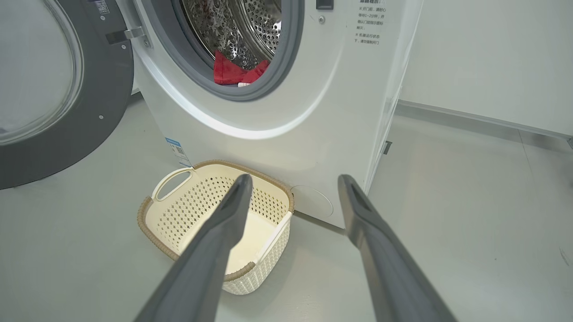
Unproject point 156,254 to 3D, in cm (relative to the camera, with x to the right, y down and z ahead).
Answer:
(-28.1, 20.6, 47.8)

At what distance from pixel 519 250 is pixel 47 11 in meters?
0.906

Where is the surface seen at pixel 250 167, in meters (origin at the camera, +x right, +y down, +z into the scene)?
(-0.075, 0.018, 0.488)

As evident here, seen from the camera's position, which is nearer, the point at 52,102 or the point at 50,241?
the point at 52,102

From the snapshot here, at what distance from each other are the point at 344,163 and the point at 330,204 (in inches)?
4.48

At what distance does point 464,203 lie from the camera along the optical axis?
0.519 metres

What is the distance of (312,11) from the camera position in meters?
0.257

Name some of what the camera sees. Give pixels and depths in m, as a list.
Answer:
- metal hinge [127, 33]: 0.381 m
- round cover panel [311, 201]: 0.459 m
- washing machine [286, 134]: 0.376 m
- clothes [233, 74]: 0.430 m

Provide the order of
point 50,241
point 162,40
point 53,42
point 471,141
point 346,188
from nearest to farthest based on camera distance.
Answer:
point 346,188, point 53,42, point 162,40, point 50,241, point 471,141

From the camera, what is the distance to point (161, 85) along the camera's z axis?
1.514ft

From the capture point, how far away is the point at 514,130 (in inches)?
27.93

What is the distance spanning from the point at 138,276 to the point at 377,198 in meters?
0.555

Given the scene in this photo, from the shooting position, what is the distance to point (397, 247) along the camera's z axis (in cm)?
6.9

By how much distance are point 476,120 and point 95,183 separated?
1277 mm

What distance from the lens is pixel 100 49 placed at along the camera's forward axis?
35.4 centimetres

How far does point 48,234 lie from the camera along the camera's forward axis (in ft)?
1.755

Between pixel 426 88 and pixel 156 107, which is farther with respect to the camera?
pixel 426 88

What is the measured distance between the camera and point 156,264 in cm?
46.0
